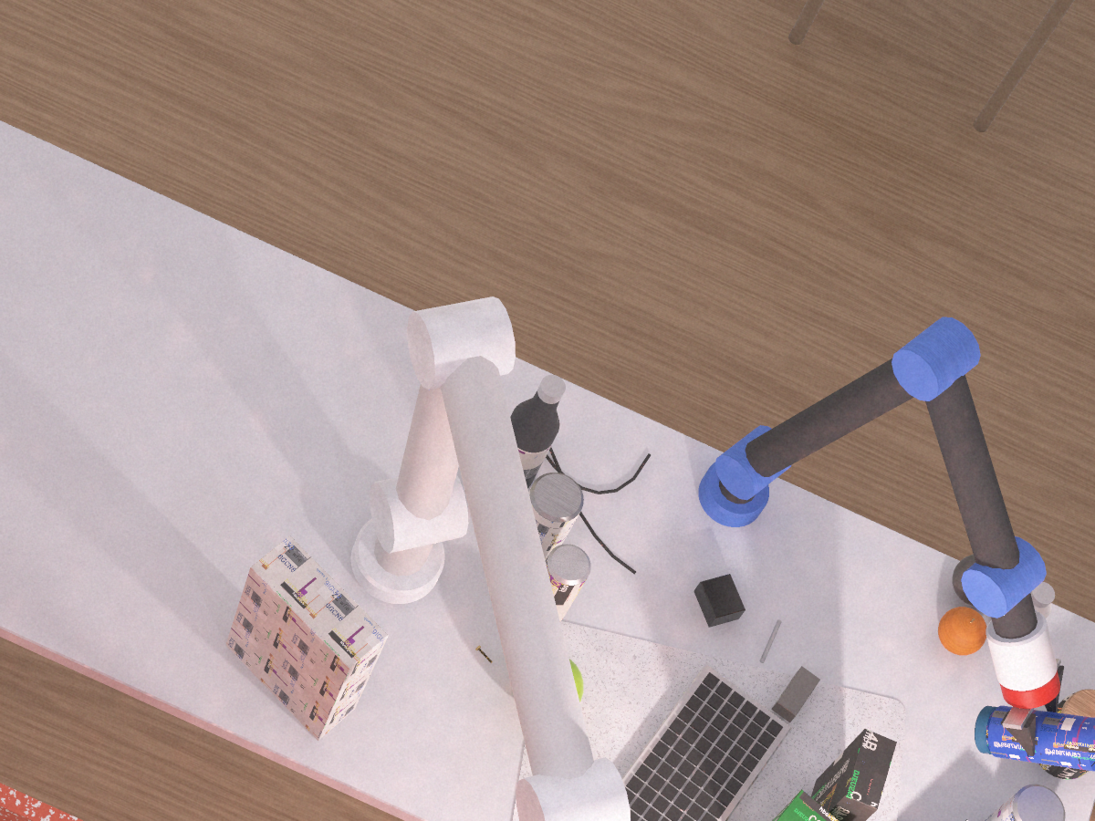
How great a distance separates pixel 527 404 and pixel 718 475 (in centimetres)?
28.1

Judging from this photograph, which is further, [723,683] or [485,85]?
[485,85]

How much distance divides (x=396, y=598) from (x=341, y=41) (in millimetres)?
1727

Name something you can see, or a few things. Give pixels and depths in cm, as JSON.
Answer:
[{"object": "box", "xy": [305, 638], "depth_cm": 286.0}, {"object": "bottle", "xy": [537, 424], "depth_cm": 308.6}]

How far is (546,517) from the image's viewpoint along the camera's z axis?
3.086m

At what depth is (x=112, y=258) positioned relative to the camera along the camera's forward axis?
3.249 metres

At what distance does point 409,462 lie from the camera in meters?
2.906

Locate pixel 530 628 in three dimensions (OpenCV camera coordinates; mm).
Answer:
(-17, 223, 2652)

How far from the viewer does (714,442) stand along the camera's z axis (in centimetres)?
437.4

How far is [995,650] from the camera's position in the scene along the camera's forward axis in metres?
2.969

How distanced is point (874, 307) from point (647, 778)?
169.3 cm

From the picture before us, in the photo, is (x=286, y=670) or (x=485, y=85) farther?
(x=485, y=85)

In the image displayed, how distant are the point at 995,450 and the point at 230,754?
4.770 ft

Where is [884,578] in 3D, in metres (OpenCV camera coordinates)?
(0.428, 0.214, 3.292)

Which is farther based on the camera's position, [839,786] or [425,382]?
[839,786]

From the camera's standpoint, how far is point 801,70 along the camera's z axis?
478.7 centimetres

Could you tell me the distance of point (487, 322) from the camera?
8.950ft

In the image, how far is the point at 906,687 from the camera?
10.589 ft
